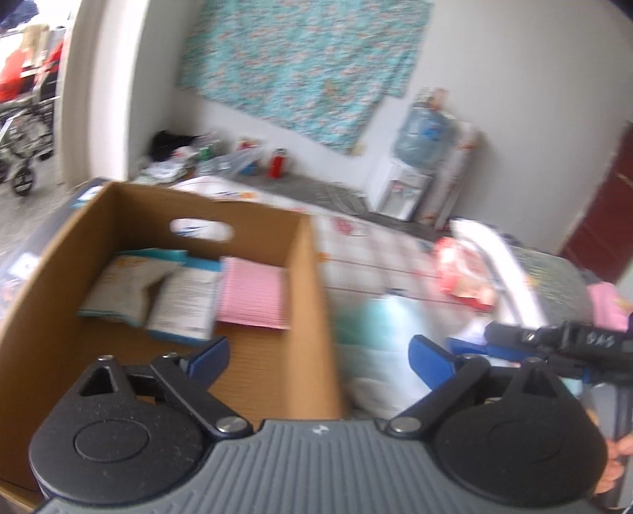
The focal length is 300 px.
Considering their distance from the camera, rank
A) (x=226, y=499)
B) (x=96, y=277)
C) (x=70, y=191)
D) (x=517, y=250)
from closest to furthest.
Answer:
(x=226, y=499), (x=96, y=277), (x=517, y=250), (x=70, y=191)

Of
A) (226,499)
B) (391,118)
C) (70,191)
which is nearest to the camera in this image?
(226,499)

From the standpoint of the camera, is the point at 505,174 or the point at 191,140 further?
the point at 505,174

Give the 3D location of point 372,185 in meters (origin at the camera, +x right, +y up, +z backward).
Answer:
(0.381, 0.616, -1.987)

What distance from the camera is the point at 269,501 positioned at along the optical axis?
42 mm

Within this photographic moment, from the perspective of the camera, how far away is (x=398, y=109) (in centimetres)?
170.5

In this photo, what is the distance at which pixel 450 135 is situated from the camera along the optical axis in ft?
5.46

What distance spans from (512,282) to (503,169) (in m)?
1.81

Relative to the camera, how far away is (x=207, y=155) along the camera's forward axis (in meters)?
1.58

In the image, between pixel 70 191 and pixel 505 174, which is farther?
pixel 505 174

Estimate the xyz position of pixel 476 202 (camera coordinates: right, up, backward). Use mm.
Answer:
(1230, 563, -2058)

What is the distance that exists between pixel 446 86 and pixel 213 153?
155.8 centimetres

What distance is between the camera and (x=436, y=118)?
1533mm

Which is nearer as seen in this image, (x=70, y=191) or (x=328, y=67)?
(x=70, y=191)

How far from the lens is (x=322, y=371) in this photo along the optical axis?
0.24 m

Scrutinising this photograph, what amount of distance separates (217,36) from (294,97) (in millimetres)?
640

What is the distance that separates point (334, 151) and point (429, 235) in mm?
863

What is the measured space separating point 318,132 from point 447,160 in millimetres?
869

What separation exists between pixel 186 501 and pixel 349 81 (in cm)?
200.7

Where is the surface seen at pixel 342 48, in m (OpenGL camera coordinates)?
(0.152, 1.382, -1.443)

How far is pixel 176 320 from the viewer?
32.1 cm

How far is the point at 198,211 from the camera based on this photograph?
1.213 ft

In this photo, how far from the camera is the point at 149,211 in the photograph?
35.7 centimetres
